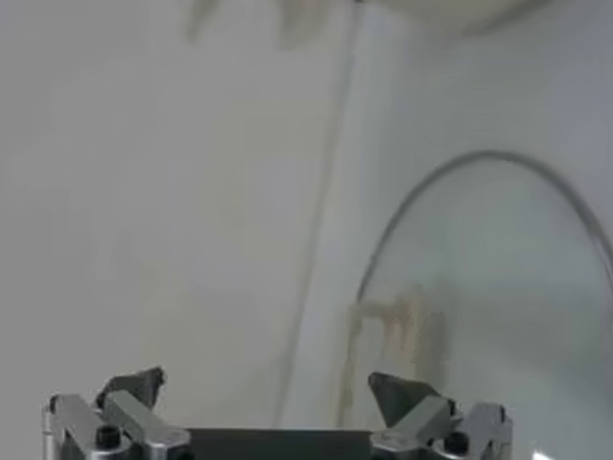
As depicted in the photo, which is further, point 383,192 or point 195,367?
point 195,367

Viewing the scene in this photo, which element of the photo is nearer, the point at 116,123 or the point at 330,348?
the point at 330,348

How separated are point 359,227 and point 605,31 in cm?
27.7

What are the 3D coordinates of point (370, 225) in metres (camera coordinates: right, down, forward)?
(0.056, -0.003, 0.485)

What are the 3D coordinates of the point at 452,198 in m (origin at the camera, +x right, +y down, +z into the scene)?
(0.095, -0.020, 0.361)

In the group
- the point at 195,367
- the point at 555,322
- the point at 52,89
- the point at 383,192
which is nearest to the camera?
the point at 555,322

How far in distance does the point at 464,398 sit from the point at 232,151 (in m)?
0.394

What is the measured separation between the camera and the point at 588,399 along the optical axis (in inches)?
9.41

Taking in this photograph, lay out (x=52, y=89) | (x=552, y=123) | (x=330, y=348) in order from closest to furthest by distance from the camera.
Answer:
(x=552, y=123), (x=330, y=348), (x=52, y=89)

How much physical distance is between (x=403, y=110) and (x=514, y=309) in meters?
0.227

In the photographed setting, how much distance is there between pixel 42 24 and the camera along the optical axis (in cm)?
55.9

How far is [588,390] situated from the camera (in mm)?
240

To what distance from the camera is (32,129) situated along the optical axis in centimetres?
56.4

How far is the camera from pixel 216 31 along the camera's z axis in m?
0.600

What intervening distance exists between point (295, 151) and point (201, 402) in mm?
320

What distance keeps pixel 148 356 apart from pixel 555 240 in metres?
0.479

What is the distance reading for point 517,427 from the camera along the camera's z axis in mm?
273

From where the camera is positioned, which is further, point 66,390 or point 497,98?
point 66,390

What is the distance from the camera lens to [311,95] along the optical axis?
62.6 centimetres

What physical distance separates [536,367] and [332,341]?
276 mm

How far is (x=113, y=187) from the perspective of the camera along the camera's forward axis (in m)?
0.587

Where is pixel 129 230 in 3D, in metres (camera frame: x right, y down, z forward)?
(-0.205, 0.001, 0.593)

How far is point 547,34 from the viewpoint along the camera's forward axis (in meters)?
0.299
